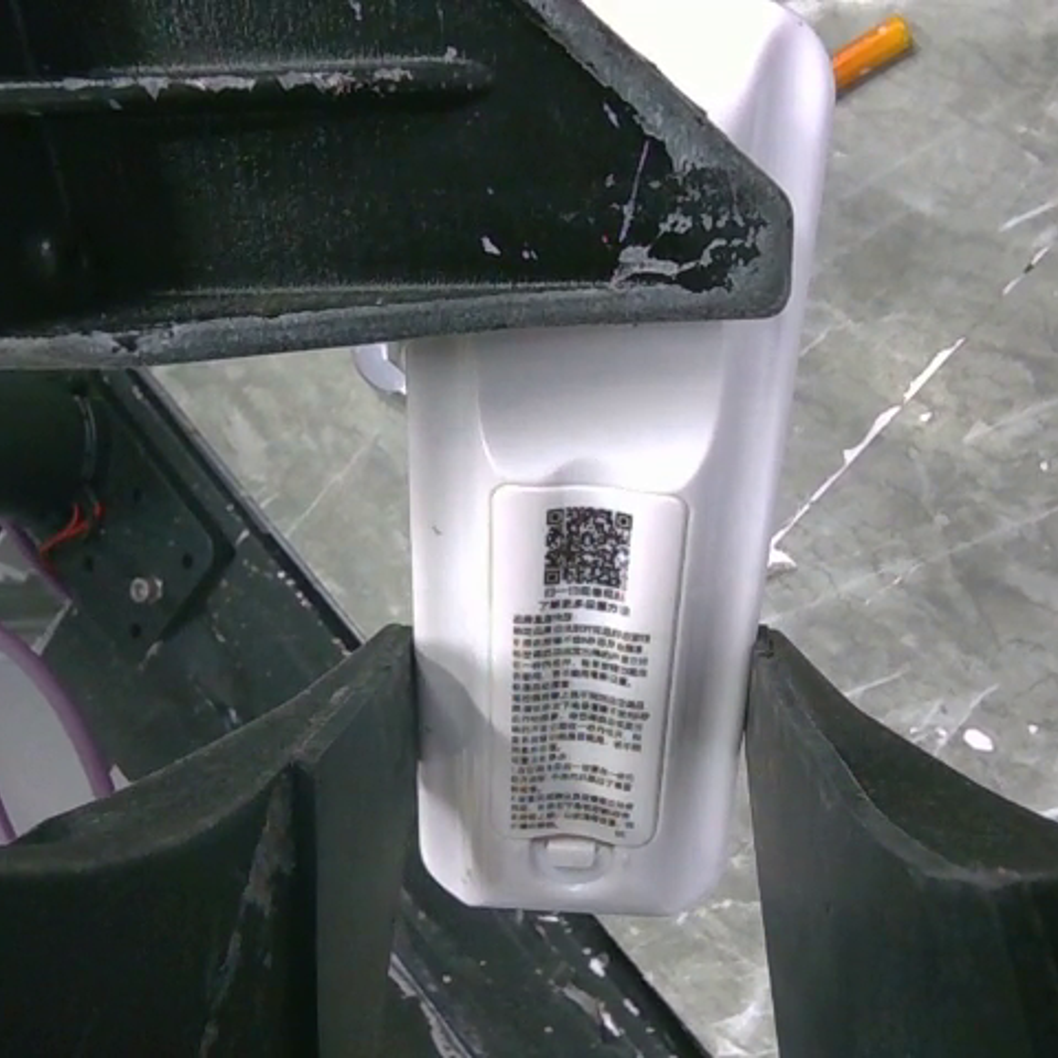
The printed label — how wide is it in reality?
1 in.
